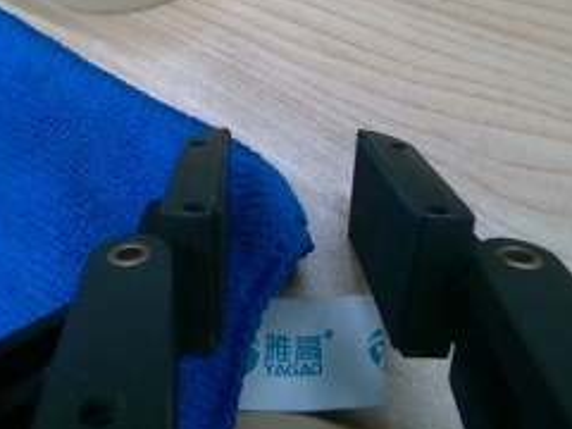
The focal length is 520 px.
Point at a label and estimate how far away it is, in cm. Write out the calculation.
Pixel: (315, 356)
Opposite edges: (312, 299), (312, 411)
Size in the image = 411 - 299 = 112 px
Real size ≈ 2.0 cm
Depth = focal length · real size / size in the image = 520 · 2.0 / 112 = 9.3 cm
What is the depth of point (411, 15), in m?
0.138
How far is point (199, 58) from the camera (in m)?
0.134
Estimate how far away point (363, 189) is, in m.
0.090
